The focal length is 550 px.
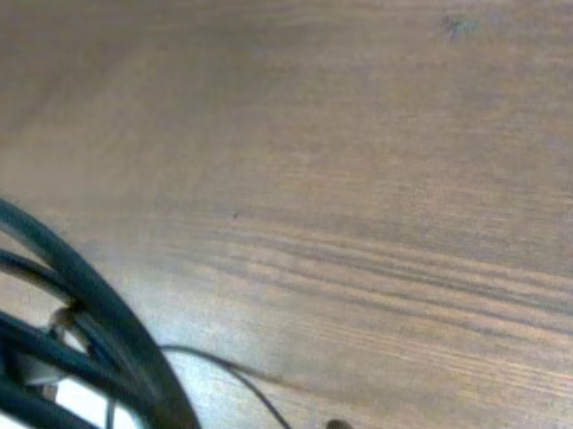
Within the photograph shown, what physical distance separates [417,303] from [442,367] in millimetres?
37

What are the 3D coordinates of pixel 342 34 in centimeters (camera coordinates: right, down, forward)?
(3.3, -10.7, 33.5)

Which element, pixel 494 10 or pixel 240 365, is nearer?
pixel 494 10

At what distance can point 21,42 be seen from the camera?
45.9cm

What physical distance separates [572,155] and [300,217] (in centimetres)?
14.9

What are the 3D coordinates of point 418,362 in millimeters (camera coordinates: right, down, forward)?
(73, 82, 302)

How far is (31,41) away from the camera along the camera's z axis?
1.489 feet

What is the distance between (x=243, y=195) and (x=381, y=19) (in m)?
0.134

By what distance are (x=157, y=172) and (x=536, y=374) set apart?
26.8 cm

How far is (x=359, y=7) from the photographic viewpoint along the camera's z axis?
1.086ft

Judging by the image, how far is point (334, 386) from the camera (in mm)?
321

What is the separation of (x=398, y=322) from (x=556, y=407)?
0.088 metres

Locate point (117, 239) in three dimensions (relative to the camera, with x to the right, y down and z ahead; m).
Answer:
(-0.126, 0.019, 0.400)

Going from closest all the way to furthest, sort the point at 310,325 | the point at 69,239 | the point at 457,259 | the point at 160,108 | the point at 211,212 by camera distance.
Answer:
the point at 457,259 < the point at 310,325 < the point at 211,212 < the point at 160,108 < the point at 69,239

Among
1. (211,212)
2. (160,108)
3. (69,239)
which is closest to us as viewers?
(211,212)

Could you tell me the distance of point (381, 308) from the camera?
0.313 m

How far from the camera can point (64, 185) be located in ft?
1.399

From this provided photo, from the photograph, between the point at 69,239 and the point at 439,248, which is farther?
the point at 69,239

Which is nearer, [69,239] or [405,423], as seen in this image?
[405,423]

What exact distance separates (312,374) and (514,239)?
138 millimetres

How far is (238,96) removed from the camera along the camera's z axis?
0.363m

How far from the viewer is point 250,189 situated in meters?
0.354

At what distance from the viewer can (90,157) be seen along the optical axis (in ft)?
1.366
